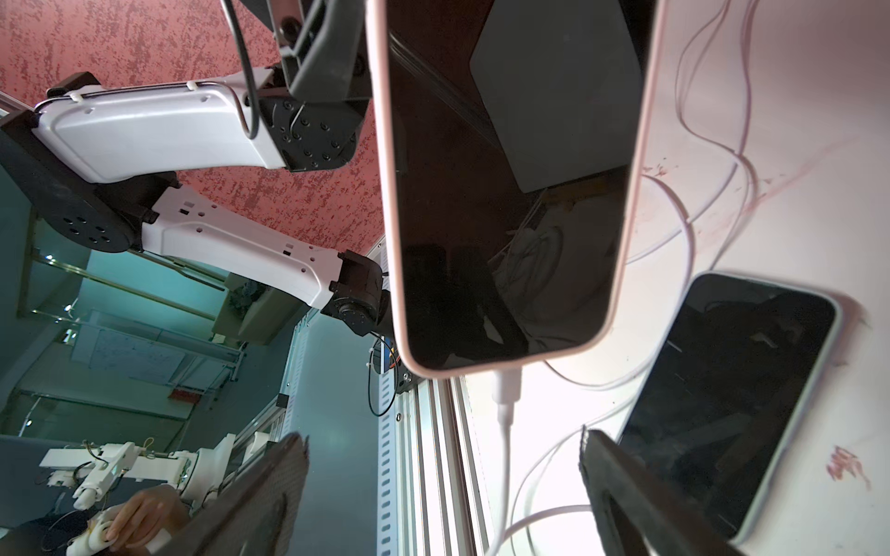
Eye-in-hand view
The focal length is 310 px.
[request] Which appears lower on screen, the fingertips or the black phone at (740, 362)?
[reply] In the picture, the fingertips appear lower than the black phone at (740, 362).
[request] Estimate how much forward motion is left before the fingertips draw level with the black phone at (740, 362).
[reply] About 0.090 m.
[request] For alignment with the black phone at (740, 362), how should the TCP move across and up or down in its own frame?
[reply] Shift 0.188 m right and 0.046 m down.
